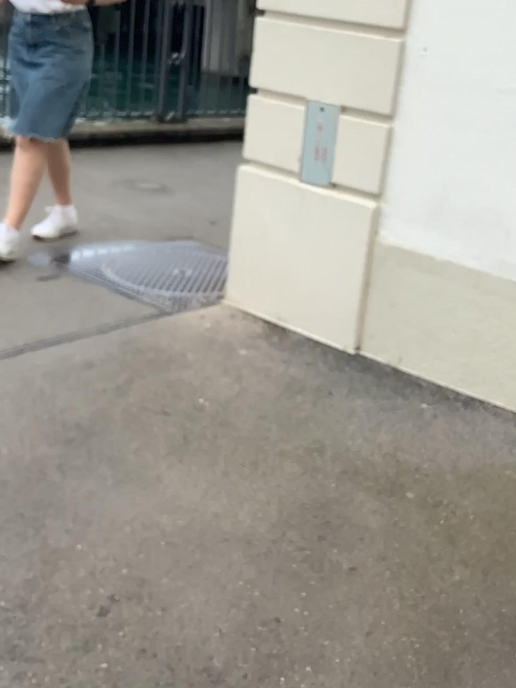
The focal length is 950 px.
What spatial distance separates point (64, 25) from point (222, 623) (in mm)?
2777

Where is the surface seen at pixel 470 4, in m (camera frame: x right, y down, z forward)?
(0.66, -1.05, 2.84)

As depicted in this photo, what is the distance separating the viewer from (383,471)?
261 cm

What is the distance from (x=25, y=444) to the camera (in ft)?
8.53

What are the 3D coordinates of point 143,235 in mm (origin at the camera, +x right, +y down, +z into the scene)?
(-555, -529, 4626)

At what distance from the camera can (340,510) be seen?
2.42 meters

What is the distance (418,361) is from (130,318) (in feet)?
3.52

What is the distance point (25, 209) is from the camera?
13.4ft

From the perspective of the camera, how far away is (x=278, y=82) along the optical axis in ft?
11.2

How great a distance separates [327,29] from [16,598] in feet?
6.98

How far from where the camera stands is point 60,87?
12.8 ft

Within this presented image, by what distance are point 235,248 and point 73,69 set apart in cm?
104

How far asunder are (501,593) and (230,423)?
0.98 metres

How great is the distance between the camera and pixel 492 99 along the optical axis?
9.40ft

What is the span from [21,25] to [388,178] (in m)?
1.76

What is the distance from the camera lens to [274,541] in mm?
2277

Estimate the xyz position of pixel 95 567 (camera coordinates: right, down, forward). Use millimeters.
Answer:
(-358, 494, 2147)

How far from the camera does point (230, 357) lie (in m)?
3.26
